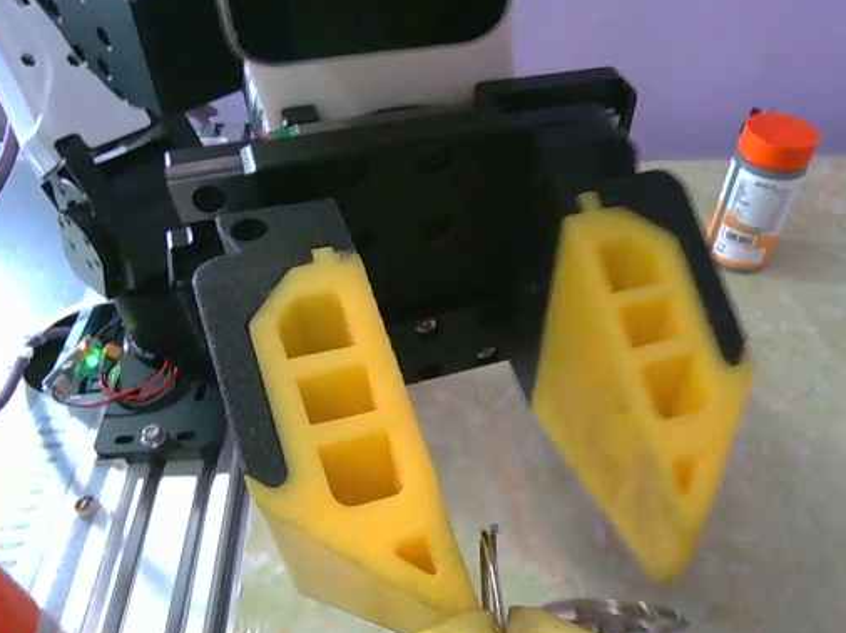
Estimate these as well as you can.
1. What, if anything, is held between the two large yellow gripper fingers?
Nothing
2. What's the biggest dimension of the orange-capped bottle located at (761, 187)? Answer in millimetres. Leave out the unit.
117
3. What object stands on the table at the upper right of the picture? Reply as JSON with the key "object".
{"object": "bottle"}
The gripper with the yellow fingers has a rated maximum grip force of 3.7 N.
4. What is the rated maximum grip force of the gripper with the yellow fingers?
3.7 N
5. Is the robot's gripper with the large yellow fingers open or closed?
Open
